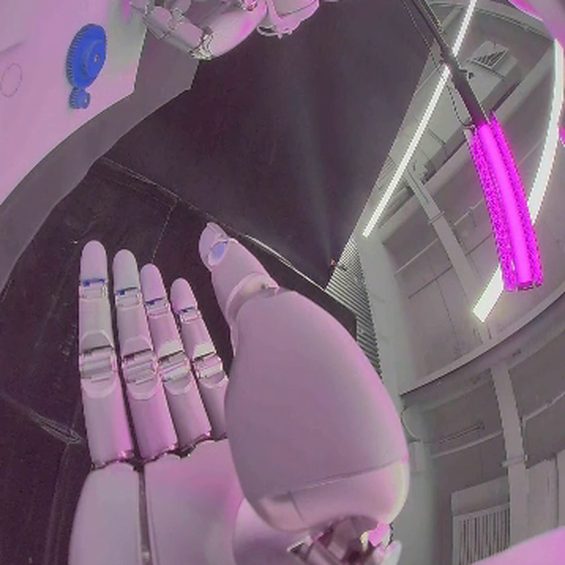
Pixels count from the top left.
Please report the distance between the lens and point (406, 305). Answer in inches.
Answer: 96.4 in or so.
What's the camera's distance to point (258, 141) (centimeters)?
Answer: Somewhere near 83.8 cm.
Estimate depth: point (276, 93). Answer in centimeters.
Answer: I'd say 76.9 cm.
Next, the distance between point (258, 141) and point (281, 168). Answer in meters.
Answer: Straight line: 0.142 m.
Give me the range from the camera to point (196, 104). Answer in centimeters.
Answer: 70.8 cm from the camera.
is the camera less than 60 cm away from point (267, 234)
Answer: No
